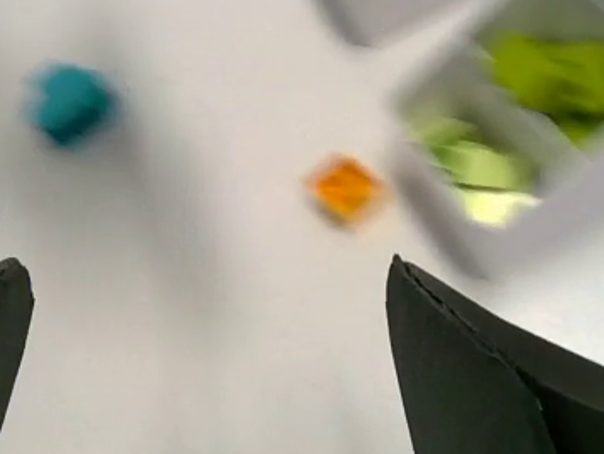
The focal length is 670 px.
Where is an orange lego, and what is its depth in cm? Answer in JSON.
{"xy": [345, 188], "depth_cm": 40.2}
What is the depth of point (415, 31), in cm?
46.4
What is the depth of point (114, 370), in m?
0.418
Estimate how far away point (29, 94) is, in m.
0.575
